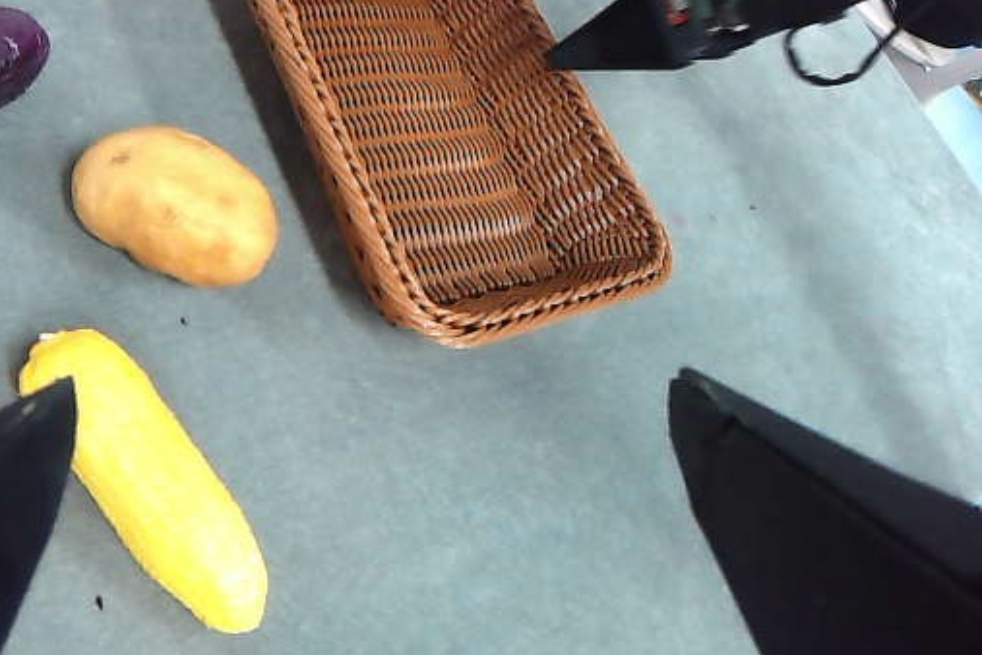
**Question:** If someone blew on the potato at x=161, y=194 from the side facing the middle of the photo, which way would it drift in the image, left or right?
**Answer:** left

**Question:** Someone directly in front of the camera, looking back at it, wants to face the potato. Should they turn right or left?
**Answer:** right

